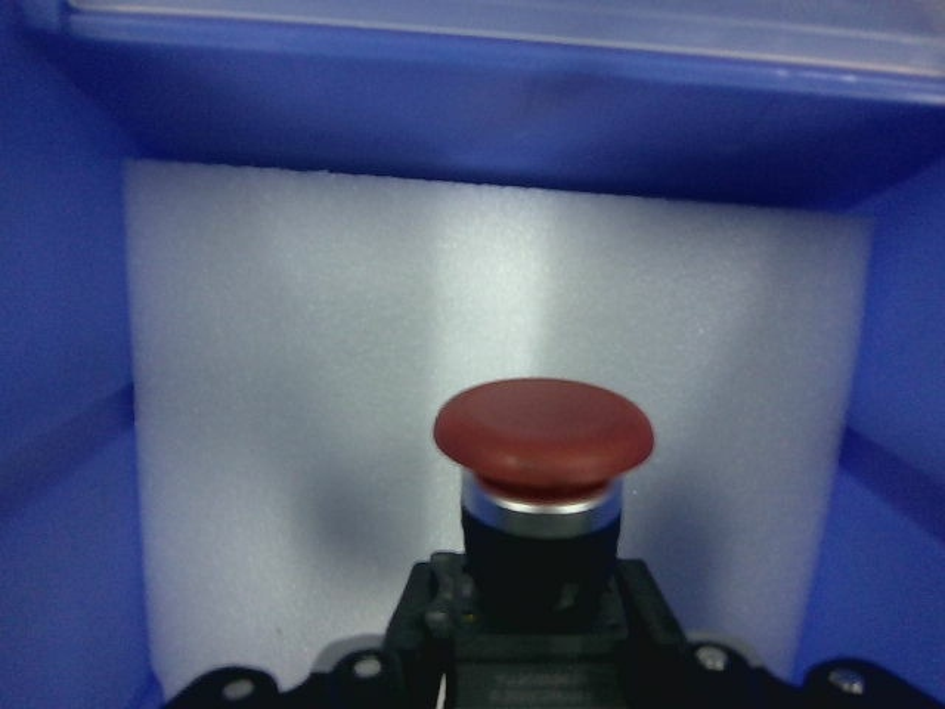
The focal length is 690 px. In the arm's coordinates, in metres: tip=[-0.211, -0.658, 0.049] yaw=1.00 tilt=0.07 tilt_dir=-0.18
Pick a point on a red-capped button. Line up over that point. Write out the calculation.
Red-capped button: pixel (539, 439)
Going straight down, the gripper lands at: (518, 560)
Error right in the picture ≈ 0.000 m
Error up in the picture ≈ 0.046 m
Picture right, in the arm's axes = (cos(yaw), sin(yaw)) = (cos(1.00), sin(1.00)) = (0.540, 0.841)
Picture up, in the arm's axes = (-sin(yaw), cos(yaw)) = (-0.841, 0.540)
Move = error right × picture right + error up × picture up = 0.000 × (0.540, 0.841) + 0.046 × (-0.841, 0.540) = (-0.039, 0.025) m
Goal = tip + move = (-0.211, -0.658) + (-0.039, 0.025) = (-0.250, -0.633) m
Distance to move = √((-0.039)² + 0.025²) = 0.046 m
Lined up already (within 0.02 m)? 0.046 ≥ 0.02, so no
